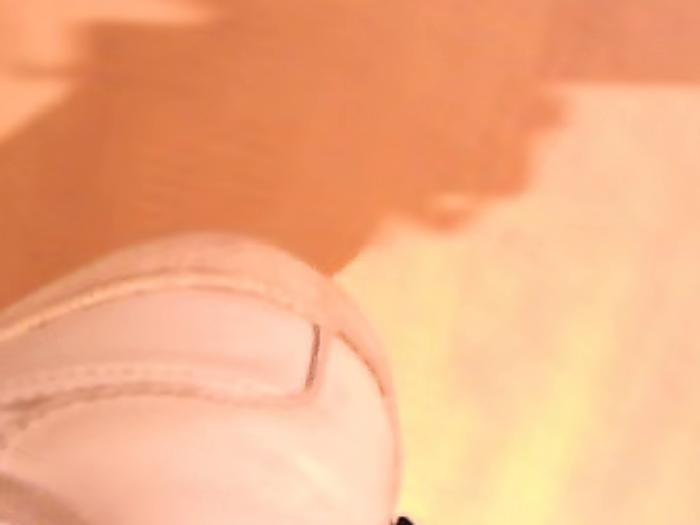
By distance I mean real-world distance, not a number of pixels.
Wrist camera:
A straight line from point 345,177 to point 674,443 would be 5.4 inches long.
Along the camera's viewing axis, point 578,453 is 11.9 inches out.
The range from the camera to point 345,177 is 12.4 inches.
In this image, the depth of point 372,148 is roughly 12.3 inches.
The distance between the lens and point 674,443 is 11.8 inches.
